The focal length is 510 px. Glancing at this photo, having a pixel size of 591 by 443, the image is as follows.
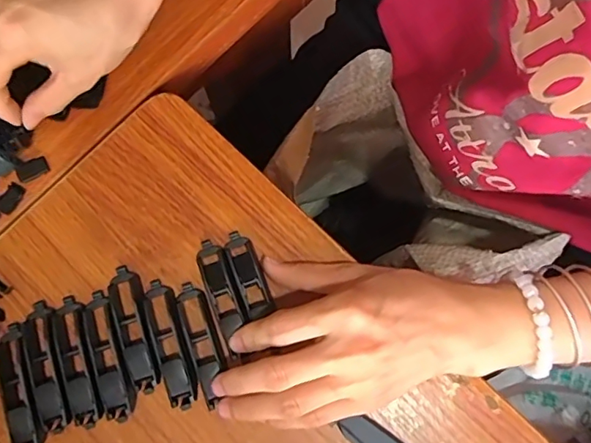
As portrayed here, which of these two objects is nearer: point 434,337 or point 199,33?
point 434,337

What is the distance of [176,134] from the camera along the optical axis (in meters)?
0.339

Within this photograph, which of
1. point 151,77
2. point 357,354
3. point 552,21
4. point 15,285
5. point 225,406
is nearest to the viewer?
point 552,21

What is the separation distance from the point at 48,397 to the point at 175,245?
0.115 meters

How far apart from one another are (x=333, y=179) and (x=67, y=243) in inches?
11.28

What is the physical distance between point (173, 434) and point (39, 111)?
220mm

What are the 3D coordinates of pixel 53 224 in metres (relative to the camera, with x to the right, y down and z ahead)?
(-0.159, 0.002, 0.324)

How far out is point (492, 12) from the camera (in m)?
0.298

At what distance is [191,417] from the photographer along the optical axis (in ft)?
0.989

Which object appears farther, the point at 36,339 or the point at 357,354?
the point at 36,339

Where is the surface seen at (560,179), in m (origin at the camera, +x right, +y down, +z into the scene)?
(0.141, -0.022, 0.276)

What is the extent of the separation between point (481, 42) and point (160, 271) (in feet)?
0.805

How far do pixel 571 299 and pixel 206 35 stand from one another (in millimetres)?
287

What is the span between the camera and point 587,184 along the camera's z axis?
26.3 centimetres

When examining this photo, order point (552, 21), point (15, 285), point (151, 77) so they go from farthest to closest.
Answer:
point (151, 77) → point (15, 285) → point (552, 21)

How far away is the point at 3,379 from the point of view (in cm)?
29.5

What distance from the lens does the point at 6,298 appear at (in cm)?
31.3

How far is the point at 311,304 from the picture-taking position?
0.871ft

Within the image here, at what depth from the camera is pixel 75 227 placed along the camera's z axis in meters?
0.324

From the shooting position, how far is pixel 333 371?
0.257 metres

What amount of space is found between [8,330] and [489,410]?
29.7 cm

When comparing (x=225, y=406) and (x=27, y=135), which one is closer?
(x=225, y=406)

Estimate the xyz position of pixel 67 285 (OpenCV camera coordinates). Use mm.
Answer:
(-146, 41, 317)
